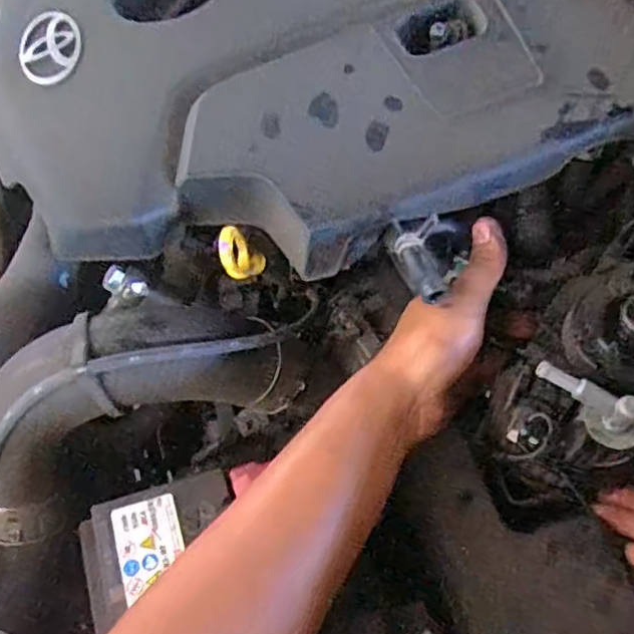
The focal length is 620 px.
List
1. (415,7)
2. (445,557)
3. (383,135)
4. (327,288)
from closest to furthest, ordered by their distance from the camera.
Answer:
(445,557)
(383,135)
(415,7)
(327,288)

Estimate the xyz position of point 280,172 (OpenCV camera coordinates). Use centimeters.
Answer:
(-2.4, -8.8, 40.9)

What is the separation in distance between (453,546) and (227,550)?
0.523 ft

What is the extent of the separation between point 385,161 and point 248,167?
0.285 feet

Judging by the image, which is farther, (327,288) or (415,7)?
(327,288)

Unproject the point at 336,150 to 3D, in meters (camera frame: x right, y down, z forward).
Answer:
(0.012, -0.100, 0.409)

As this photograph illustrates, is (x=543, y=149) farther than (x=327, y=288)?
No

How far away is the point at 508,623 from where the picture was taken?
346 mm

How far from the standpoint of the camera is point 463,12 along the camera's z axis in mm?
449

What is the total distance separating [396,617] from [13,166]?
0.404 meters

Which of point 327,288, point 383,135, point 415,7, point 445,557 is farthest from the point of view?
point 327,288

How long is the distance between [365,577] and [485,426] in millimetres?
132

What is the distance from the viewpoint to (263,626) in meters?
0.268

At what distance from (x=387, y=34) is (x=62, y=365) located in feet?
0.989

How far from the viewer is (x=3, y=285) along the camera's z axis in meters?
0.445

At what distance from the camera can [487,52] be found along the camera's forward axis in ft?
1.409

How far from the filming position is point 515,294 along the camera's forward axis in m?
0.421

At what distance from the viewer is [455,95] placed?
418mm

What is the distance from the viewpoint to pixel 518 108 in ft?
1.326

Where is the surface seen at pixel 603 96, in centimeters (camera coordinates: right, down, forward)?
(16.9, -12.7, 40.0)

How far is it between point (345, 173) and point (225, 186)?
7.9 cm

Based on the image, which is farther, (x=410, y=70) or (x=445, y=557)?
(x=410, y=70)

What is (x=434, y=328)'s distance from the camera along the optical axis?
361 millimetres
